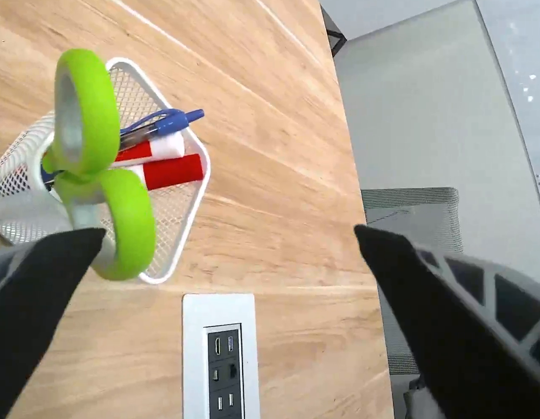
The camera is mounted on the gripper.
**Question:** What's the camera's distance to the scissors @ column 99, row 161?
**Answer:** 12.5 centimetres.

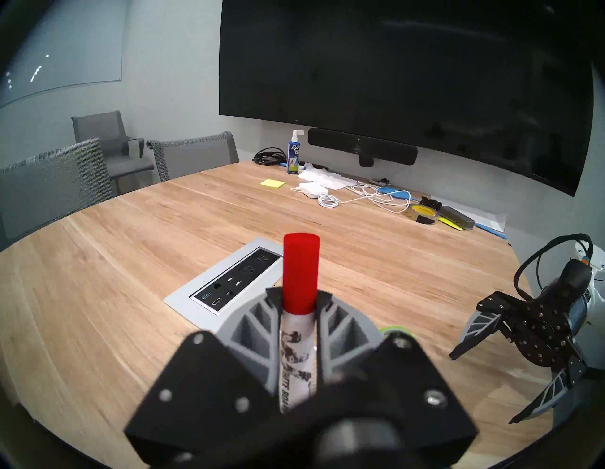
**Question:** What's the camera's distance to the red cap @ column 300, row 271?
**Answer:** 10.0 centimetres.

